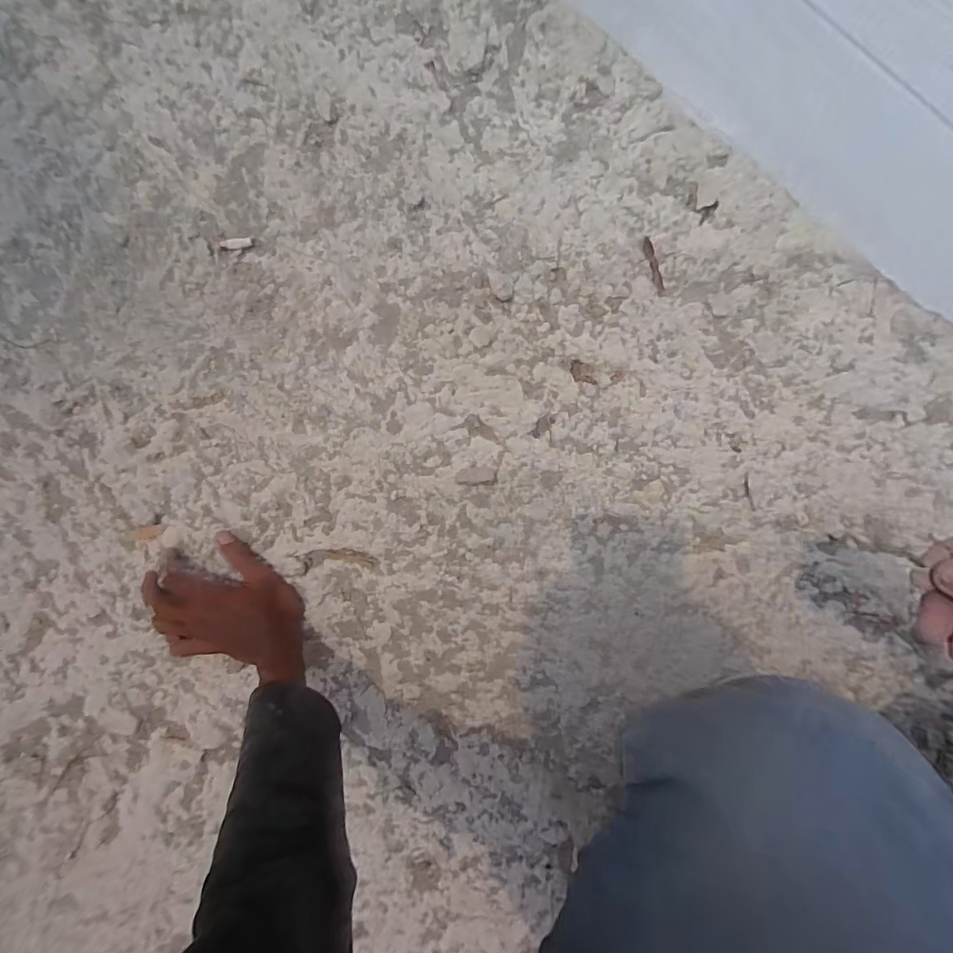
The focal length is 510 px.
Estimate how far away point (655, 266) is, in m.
0.481
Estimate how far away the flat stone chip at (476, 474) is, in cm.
51.6
